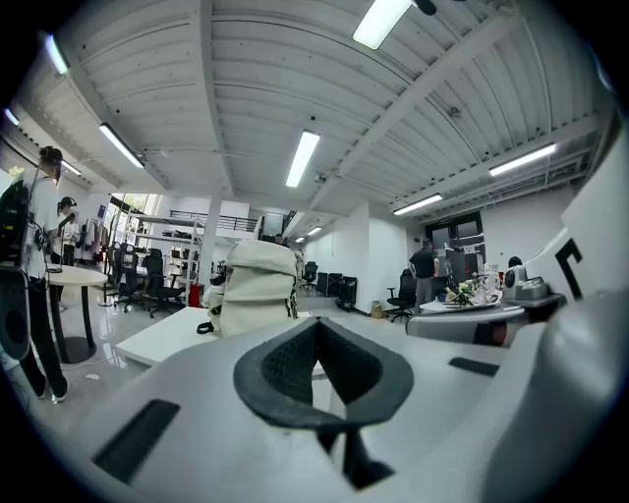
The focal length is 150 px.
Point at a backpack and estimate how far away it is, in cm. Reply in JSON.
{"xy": [257, 291], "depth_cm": 50.4}
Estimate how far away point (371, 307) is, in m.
3.16
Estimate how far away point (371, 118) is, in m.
1.41
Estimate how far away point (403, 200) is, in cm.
315.6
